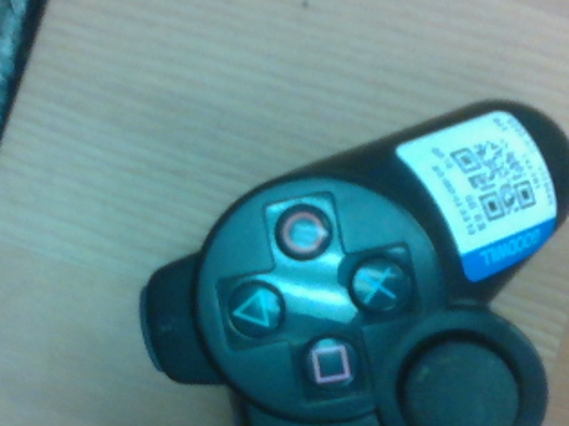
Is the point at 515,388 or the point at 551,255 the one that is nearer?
the point at 515,388

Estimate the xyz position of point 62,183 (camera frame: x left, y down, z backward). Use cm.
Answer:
(4.9, -0.7, -23.8)

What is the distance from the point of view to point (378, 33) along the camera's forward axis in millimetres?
249

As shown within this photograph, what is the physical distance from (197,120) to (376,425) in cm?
8.2

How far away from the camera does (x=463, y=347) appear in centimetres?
19.3

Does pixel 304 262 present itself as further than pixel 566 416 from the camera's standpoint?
No

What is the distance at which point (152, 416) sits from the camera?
23.6 centimetres

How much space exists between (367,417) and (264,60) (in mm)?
87

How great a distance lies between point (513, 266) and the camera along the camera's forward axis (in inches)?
8.54

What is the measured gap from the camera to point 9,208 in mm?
236

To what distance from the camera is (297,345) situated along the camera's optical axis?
0.648ft

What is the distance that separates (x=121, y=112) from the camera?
241mm

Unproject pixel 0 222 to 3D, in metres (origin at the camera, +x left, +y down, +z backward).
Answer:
(0.062, 0.002, -0.236)

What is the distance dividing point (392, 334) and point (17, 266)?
0.087 metres

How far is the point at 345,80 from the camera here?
0.812 feet

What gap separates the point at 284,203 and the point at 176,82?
0.057 metres

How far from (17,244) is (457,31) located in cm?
10.9

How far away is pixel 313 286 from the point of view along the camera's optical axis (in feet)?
0.649

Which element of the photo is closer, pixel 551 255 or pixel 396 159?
pixel 396 159

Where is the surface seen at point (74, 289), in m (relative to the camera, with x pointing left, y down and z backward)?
(0.046, 0.017, -0.237)

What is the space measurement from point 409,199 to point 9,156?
9.0 cm
